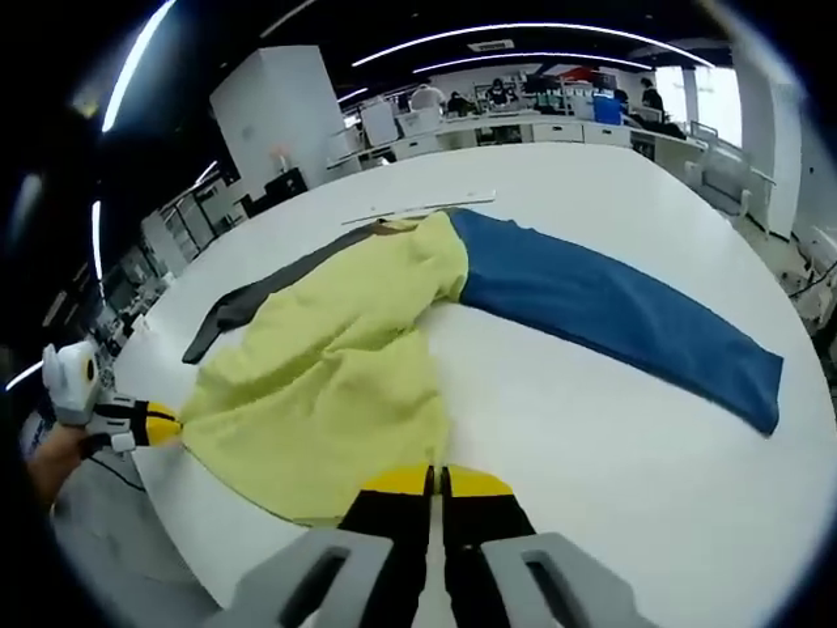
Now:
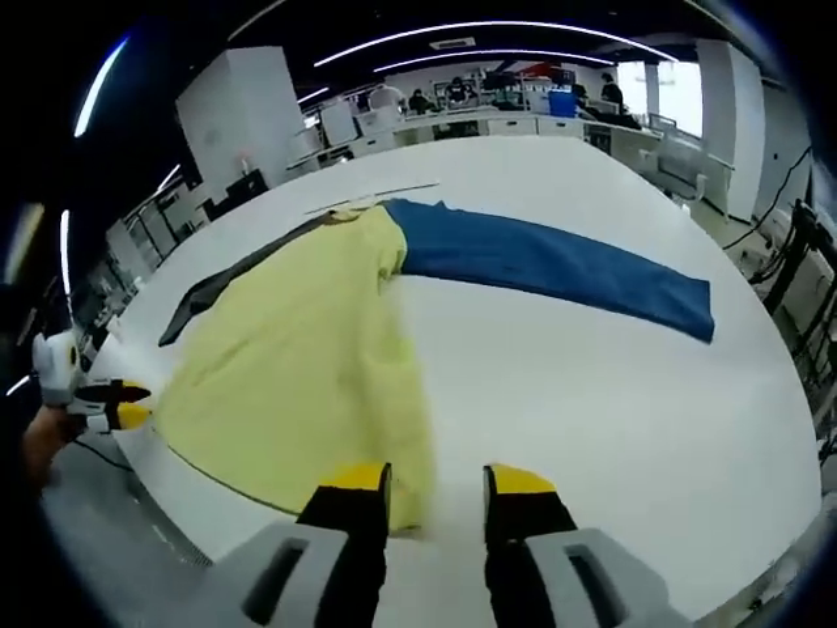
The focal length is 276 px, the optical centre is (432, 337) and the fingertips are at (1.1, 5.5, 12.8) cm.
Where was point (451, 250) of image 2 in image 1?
[521, 279]
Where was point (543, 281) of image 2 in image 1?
[613, 339]
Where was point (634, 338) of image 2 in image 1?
[694, 419]
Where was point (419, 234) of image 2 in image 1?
[483, 253]
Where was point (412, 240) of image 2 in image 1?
[475, 258]
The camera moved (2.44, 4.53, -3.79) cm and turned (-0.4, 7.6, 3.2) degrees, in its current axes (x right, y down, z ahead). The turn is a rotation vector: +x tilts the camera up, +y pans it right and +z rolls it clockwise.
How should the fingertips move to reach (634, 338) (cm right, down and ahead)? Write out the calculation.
Match in image 1: (694, 419)
Lens distortion: too large to triangulate
Depth by eye ~ 16.1 cm
Right of the camera ~ 14.7 cm
Down from the camera ~ 0.0 cm
Offset = (right, down, depth) - fingertips = (14.7, 0.0, 16.1) - (1.1, 5.5, 12.8) = (13.6, -5.5, 3.3) cm
Between the fingers? no
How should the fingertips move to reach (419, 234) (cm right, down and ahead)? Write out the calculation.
Match in image 1: (483, 253)
Lens distortion: too large to triangulate
Depth by eye ~ 29.3 cm
Right of the camera ~ -1.5 cm
Down from the camera ~ -11.5 cm
Offset = (right, down, depth) - fingertips = (-1.5, -11.5, 29.3) - (1.1, 5.5, 12.8) = (-2.6, -17.0, 16.5) cm
Between the fingers? no
